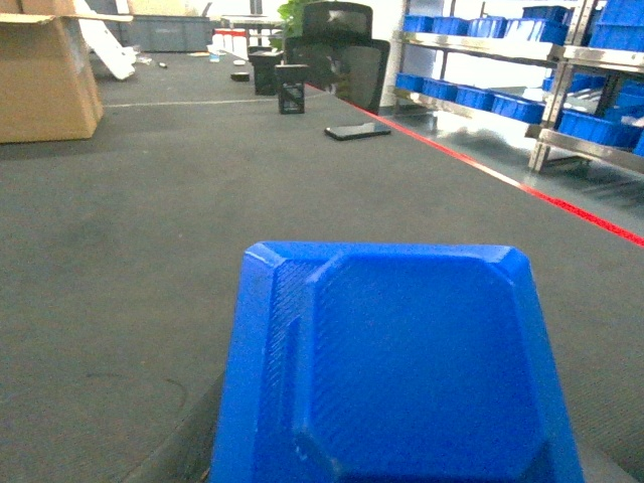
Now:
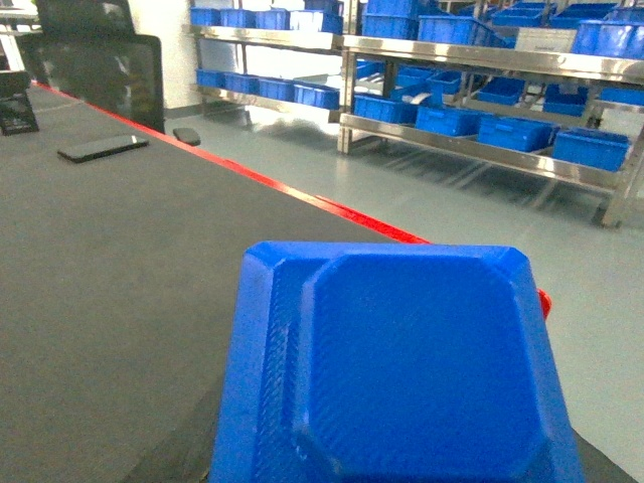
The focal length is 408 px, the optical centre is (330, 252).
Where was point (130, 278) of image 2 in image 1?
[405, 232]
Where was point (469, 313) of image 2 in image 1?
on the gripper
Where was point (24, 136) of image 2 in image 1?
[295, 116]
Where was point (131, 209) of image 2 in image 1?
[390, 182]
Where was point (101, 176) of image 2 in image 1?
[359, 153]
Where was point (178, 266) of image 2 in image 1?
[440, 231]
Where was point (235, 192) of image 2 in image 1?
[475, 183]
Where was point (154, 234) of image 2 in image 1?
[414, 204]
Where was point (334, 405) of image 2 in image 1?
on the gripper
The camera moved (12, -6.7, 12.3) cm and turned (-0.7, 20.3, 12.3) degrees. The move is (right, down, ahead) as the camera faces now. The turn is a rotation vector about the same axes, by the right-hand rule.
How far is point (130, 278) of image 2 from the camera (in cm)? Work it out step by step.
Same point in image 1: (405, 232)
Lens distortion: small
With the camera's turn undone = (405, 232) rotated by (0.7, -20.3, -12.3) degrees = (253, 227)
Parallax in x = 253 - 130 = 123 px
Pixels from centre = 253 - 330 = -77 px
Depth = (focal length * move right - pixels from centre * move ahead) / parallax = (408 * 12 - (-77) * 12.3) / 123 = (4896 - (-947.1)) / 123 = 5843.1 / 123 = 47.5 cm
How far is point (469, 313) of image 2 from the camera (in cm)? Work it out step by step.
Same point in image 1: it moves with the camera, so can't triangulate
Depth by eye ≈ 6.4 cm
